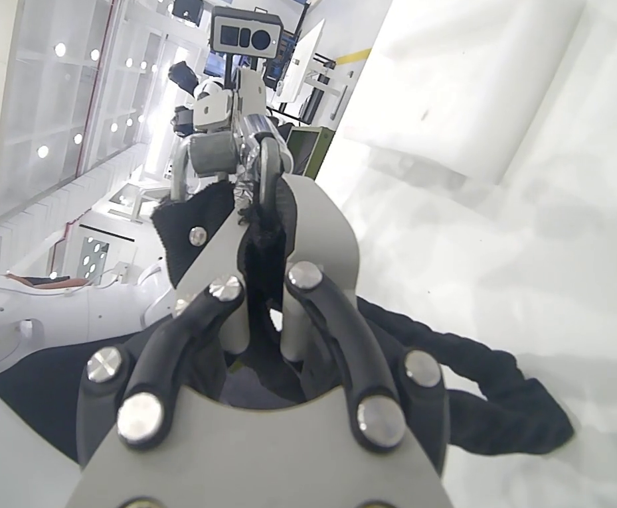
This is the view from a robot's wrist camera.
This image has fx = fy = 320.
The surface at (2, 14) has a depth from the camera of 2.28 m.
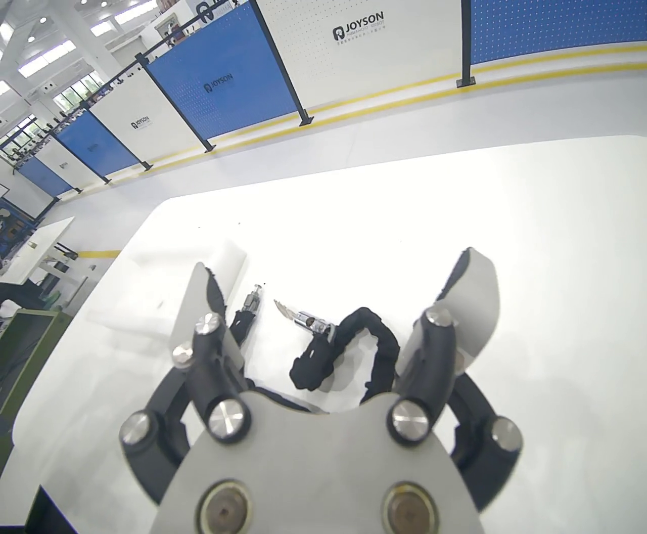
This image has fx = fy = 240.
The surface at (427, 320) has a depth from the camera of 0.08 m.
